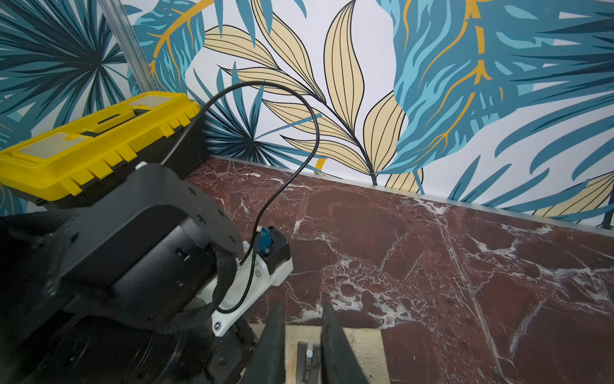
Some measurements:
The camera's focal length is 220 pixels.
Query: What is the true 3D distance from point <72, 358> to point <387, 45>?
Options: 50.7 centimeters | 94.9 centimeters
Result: 50.7 centimeters
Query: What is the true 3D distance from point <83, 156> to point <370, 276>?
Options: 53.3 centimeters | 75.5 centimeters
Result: 53.3 centimeters
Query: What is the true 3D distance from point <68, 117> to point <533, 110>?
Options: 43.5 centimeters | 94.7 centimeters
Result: 94.7 centimeters
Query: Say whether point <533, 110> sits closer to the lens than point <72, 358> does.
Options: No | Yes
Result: No
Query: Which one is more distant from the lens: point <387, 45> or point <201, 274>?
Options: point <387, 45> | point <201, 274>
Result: point <387, 45>
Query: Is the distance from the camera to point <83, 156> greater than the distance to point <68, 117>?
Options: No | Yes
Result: No
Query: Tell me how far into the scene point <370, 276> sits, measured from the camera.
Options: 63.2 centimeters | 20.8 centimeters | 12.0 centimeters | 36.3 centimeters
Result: 36.3 centimeters
